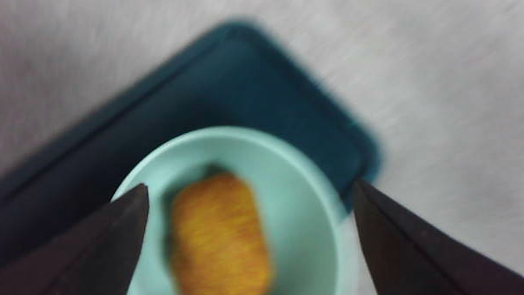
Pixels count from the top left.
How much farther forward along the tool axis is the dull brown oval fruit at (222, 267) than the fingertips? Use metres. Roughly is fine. 0.06 m
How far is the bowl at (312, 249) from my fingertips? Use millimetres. 113 mm
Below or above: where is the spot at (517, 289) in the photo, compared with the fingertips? below
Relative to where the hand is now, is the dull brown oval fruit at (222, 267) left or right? left
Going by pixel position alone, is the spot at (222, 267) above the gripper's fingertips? no
